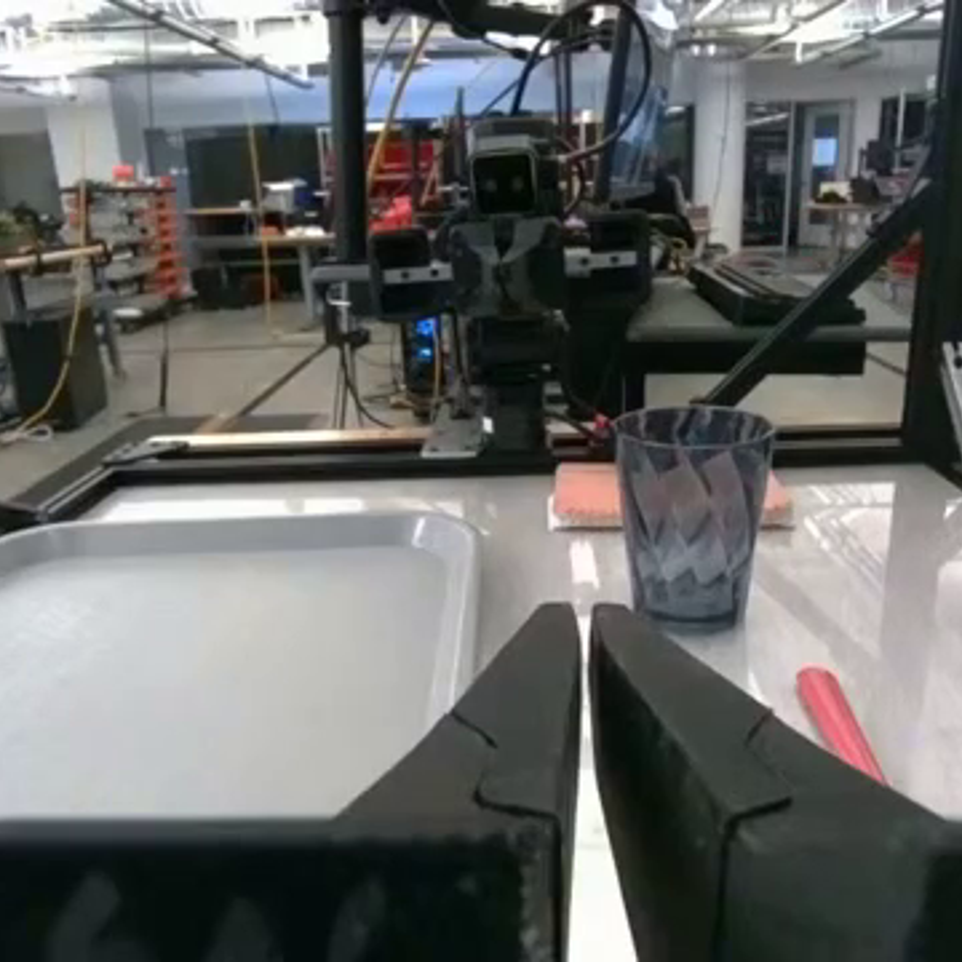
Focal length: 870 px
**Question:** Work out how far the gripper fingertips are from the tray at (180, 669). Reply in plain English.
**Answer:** Around 16.1 inches, I'd say.

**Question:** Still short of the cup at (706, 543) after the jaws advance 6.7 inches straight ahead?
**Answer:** Yes.

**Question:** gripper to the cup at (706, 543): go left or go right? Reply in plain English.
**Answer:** The cup at (706, 543)? right.

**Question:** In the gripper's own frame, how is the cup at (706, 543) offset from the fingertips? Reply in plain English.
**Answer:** It's 3.9 inches to the right, 5.3 inches down and 13.4 inches forward.

